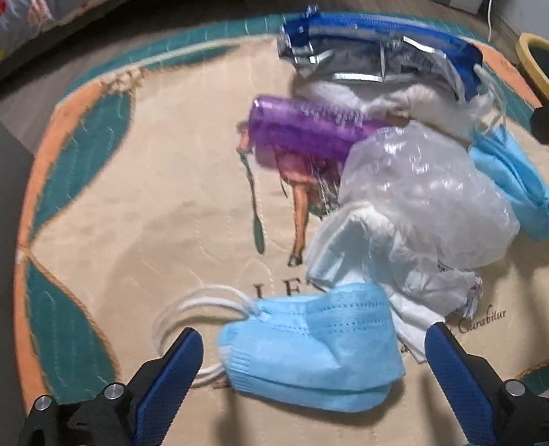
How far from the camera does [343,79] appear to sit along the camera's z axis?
0.185 meters

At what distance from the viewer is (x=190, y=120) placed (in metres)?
0.201

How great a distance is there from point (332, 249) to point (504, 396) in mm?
101

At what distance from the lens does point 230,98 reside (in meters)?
0.207

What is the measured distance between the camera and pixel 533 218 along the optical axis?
0.380 feet

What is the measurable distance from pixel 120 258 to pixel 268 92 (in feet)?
0.509

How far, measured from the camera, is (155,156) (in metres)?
0.191

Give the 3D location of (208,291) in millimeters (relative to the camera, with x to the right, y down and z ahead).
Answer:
(-36, 36, 150)

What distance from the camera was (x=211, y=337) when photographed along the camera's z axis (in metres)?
0.140

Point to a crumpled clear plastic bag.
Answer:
[419,202]

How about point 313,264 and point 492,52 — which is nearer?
point 313,264

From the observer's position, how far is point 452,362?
0.253 feet

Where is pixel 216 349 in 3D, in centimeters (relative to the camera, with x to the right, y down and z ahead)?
(-3.1, 6.3, 13.7)

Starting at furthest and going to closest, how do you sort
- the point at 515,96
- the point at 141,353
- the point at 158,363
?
the point at 515,96 > the point at 141,353 > the point at 158,363

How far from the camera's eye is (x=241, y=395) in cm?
12.6

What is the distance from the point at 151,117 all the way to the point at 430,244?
21.2 centimetres

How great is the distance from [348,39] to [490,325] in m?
0.205

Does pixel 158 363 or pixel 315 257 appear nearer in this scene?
pixel 158 363
